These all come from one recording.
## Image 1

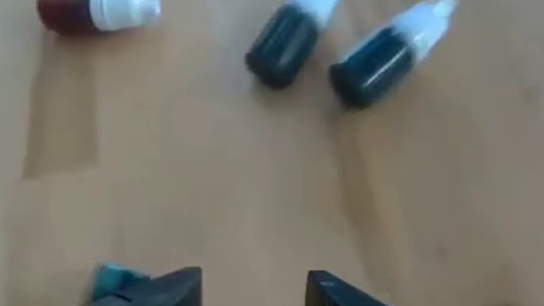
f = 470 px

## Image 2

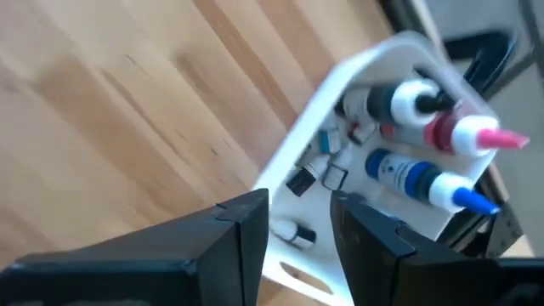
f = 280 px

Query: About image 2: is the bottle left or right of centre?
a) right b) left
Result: a)
